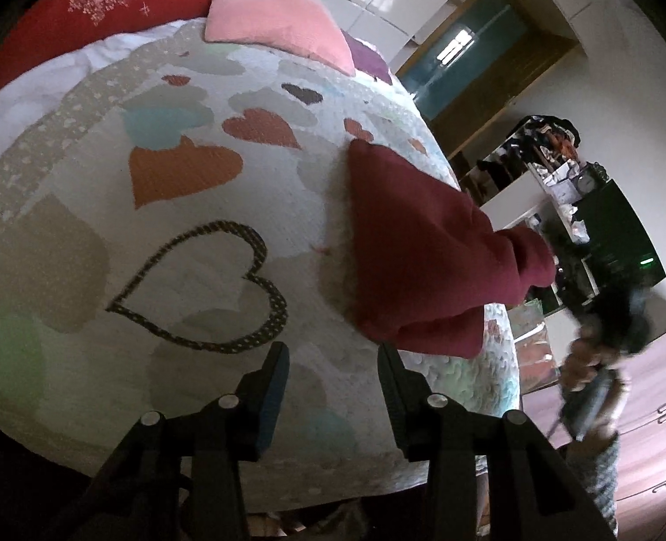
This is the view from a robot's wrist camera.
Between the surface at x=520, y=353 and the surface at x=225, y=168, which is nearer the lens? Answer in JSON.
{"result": "surface at x=225, y=168"}
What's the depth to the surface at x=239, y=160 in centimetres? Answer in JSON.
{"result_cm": 24.3}
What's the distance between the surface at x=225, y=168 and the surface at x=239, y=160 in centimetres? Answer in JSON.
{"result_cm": 2.0}
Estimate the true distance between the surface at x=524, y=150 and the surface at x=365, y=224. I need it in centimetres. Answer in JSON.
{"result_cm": 219.4}
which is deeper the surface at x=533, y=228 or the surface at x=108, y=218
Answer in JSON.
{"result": "surface at x=533, y=228"}
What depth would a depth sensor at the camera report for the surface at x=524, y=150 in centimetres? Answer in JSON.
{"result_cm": 160.2}
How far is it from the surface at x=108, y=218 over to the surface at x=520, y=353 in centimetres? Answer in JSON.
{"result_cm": 151.7}
